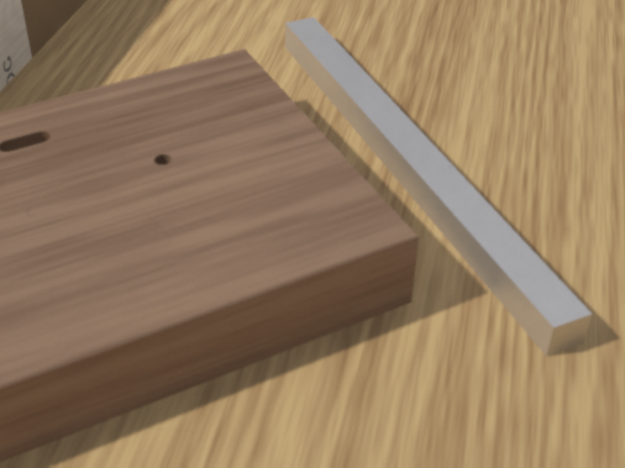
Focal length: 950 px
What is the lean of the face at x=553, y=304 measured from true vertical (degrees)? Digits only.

90

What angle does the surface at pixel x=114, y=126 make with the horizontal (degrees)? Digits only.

0

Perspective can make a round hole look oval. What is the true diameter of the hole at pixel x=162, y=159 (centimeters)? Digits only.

0.5

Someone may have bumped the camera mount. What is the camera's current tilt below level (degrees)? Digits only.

42

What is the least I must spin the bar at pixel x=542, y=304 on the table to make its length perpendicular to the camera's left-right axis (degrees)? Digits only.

26

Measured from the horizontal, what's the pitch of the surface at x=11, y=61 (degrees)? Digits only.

90

